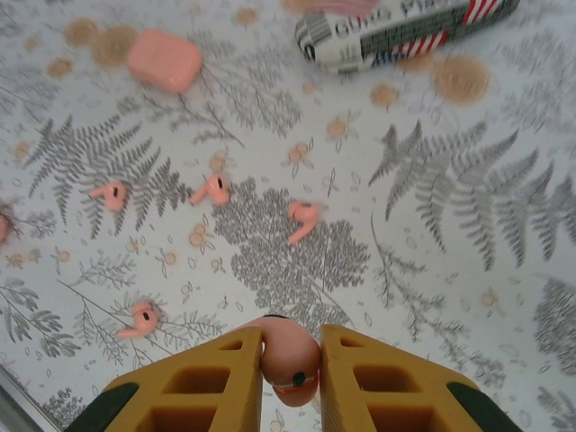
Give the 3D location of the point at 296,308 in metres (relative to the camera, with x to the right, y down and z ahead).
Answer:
(0.005, 0.064, 0.243)

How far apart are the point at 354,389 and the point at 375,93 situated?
0.248 metres

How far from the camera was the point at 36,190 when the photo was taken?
0.964 feet

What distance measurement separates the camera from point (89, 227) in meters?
0.279

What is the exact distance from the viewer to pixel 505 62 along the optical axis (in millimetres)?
261

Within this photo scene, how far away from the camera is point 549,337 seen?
21.8 centimetres

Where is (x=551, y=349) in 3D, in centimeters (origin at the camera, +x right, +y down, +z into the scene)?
(16.2, 8.3, 21.6)

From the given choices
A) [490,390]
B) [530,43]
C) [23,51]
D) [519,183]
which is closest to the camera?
[490,390]

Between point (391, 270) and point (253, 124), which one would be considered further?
point (253, 124)

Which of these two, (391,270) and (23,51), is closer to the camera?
(391,270)

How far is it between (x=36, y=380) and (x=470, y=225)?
1.080ft

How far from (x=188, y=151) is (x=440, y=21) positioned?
0.679 ft

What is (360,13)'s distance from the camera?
0.819ft

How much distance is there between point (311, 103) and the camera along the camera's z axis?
276 mm

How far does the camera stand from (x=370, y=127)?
0.868ft

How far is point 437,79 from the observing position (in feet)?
0.870

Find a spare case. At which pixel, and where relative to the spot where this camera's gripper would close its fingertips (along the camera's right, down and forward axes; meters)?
(164, 60), offset (-0.100, -0.157, 0.187)

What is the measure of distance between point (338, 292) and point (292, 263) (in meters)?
0.038
